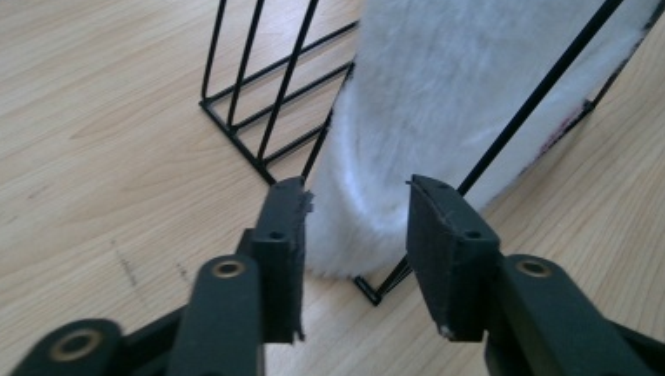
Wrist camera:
Question: Please verify whether the lens is less than 4 inches from pixel column 601, row 223.
Answer: no

Question: Compare pixel column 361, row 371 with pixel column 39, row 154: which one is closer to the camera?
Answer: pixel column 361, row 371

Question: How far is pixel column 110, row 249 located from pixel column 631, row 256?
Answer: 10.1 inches

Question: Estimate, in the real 3D scene, the distance from pixel column 39, row 154 to pixel column 601, row 223.
Answer: 12.3 inches

Question: How far is it from pixel column 2, row 169 over to pixel column 361, row 371?
Answer: 8.7 inches

